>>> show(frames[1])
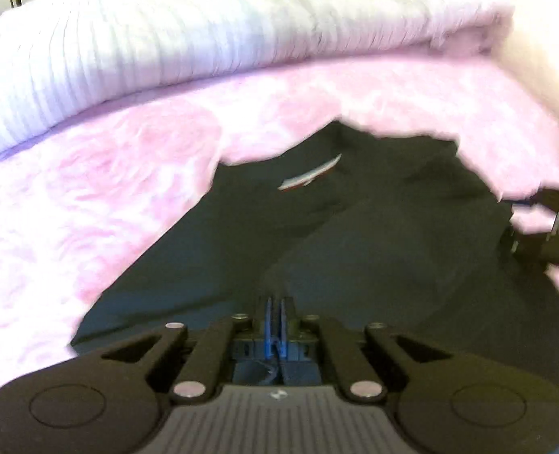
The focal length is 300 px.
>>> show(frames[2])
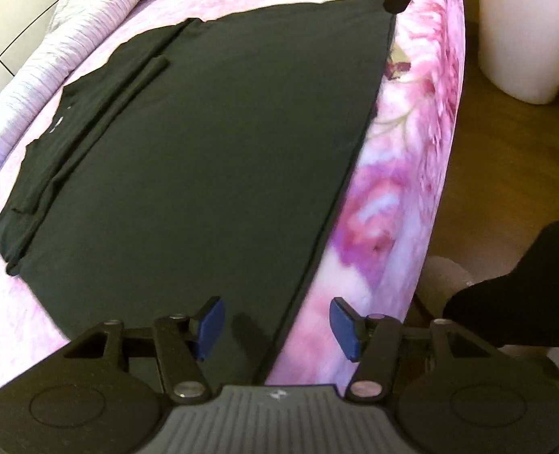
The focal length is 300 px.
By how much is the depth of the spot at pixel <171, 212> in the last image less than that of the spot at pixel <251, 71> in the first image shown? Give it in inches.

7.4

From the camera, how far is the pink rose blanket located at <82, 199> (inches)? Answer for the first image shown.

10.8

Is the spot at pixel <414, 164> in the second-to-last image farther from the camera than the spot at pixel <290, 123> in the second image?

yes

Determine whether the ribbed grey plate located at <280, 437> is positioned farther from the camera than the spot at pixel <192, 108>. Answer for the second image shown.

no

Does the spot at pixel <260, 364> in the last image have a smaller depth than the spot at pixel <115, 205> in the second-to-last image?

yes

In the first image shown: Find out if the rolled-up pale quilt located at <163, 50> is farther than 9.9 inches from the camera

yes

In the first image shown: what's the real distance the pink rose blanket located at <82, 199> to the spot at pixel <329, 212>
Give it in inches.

10.4

